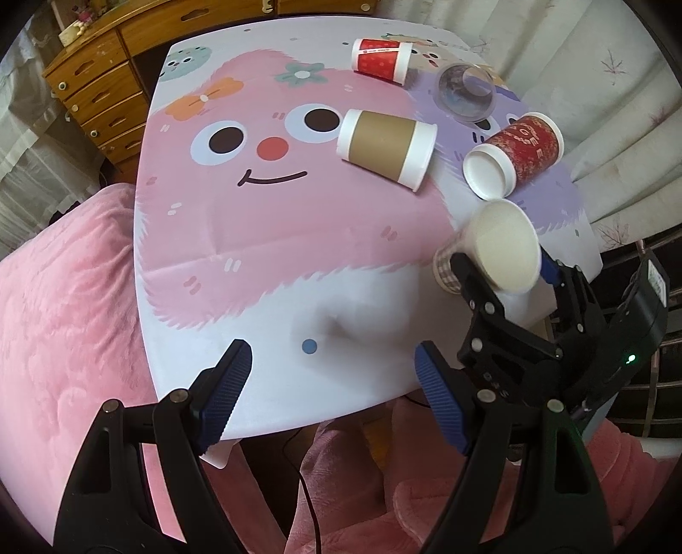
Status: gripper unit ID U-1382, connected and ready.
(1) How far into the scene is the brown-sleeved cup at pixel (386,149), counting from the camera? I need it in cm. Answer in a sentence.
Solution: The picture puts the brown-sleeved cup at pixel (386,149) at a depth of 21.2 cm.
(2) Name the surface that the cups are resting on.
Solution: A table with a cartoon-print cover
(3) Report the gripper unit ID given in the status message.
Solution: U-1382
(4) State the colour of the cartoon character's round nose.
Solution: Red
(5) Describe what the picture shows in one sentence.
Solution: Several disposable cups are on a table with a cartoon print, with black gripper jaws in the foreground and another black gripper at the right by a white cup.
